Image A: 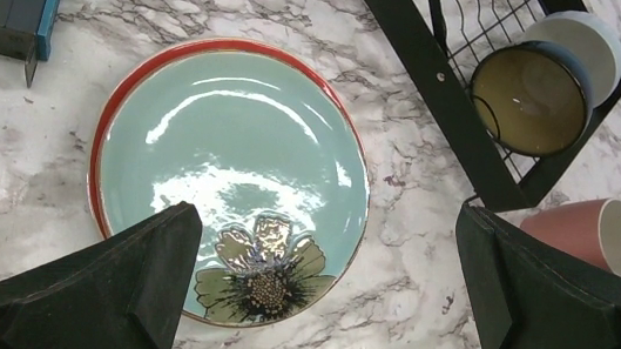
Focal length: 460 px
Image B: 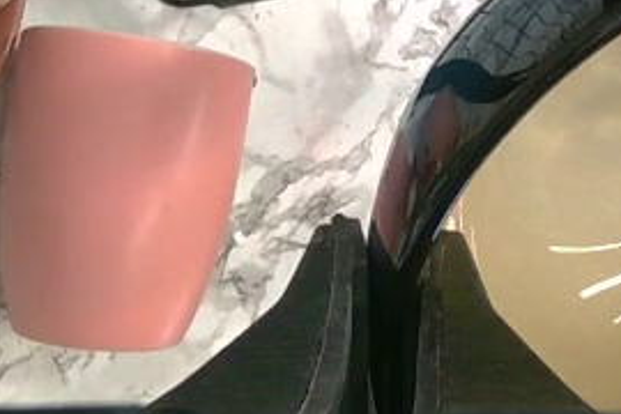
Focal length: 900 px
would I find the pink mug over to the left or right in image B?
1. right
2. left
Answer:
2.
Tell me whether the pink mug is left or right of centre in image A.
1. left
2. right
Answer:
2.
